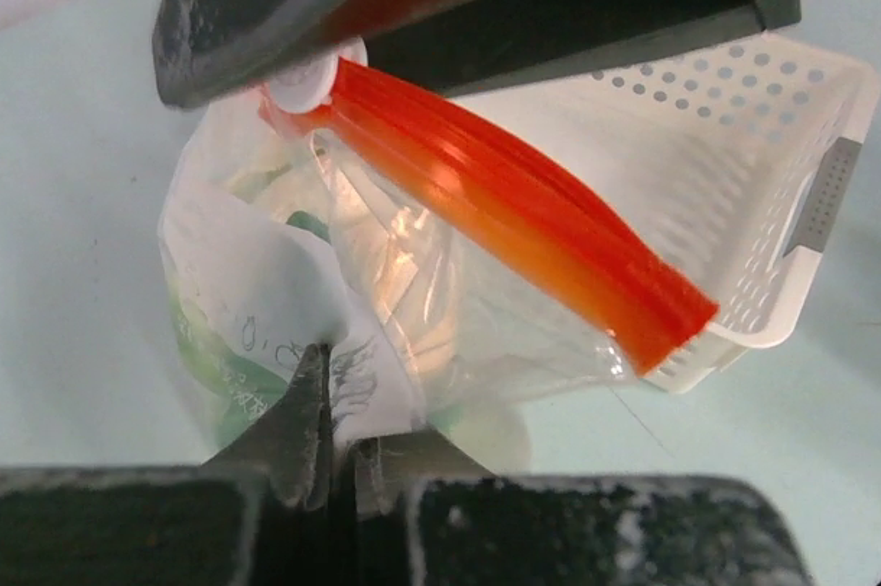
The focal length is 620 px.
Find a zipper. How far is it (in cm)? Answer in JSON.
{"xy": [504, 192], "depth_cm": 9.3}
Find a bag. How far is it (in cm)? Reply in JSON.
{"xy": [231, 272], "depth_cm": 15.3}
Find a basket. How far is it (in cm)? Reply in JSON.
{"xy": [750, 129], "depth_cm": 40.4}
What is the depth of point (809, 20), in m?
0.49
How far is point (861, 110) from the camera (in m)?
0.33
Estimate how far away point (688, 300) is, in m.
0.08
